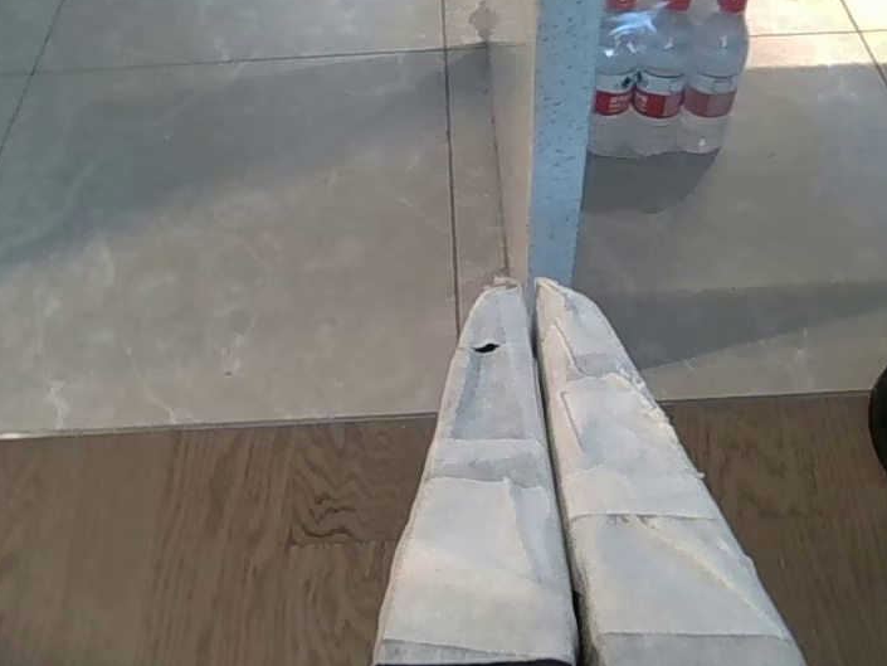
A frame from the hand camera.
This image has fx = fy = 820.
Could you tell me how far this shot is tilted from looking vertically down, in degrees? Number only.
37
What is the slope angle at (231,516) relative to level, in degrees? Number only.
0
